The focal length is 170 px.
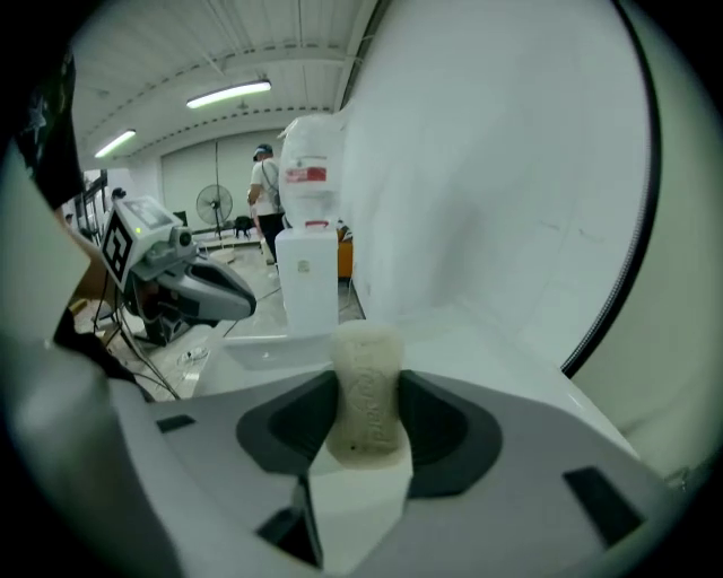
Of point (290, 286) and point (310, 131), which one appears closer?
point (310, 131)

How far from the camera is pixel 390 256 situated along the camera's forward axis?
2.765ft

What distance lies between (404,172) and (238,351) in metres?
0.788

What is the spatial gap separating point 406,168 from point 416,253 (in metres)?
0.362

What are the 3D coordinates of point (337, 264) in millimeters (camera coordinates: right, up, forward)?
(-124, 102, 775)

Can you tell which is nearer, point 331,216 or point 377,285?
point 331,216

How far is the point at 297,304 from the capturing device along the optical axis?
2.727 ft

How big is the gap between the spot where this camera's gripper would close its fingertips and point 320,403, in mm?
31

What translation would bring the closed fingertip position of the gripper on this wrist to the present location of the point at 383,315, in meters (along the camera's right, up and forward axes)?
(0.120, -0.115, 0.871)

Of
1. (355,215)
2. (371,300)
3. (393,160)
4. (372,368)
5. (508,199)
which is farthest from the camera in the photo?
(355,215)

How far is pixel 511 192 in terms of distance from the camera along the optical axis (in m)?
0.234

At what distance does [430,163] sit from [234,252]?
3709mm

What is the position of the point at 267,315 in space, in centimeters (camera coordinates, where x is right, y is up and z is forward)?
(-89.0, -26.5, 143.2)

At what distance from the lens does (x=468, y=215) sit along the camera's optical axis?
35.0 centimetres

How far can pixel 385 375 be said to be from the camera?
10.4cm

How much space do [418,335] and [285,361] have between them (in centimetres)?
23.9

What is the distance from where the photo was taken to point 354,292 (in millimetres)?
1841

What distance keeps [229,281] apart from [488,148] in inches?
20.21

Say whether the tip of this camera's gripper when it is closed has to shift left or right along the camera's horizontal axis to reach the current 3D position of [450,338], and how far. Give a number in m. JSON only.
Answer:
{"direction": "right", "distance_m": 0.173}

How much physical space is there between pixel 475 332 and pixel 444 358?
10.1cm

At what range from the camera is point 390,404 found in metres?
0.100

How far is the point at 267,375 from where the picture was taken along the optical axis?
0.704ft

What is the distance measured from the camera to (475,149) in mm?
287

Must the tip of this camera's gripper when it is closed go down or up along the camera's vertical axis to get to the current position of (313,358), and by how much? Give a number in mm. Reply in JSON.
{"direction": "down", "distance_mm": 62}

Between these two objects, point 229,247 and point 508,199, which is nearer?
point 508,199

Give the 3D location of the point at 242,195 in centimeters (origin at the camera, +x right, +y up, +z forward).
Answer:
(-289.0, 216.1, 325.7)

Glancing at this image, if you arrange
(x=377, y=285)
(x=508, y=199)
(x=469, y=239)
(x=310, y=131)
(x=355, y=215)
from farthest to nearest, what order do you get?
(x=355, y=215) > (x=377, y=285) > (x=310, y=131) > (x=469, y=239) > (x=508, y=199)
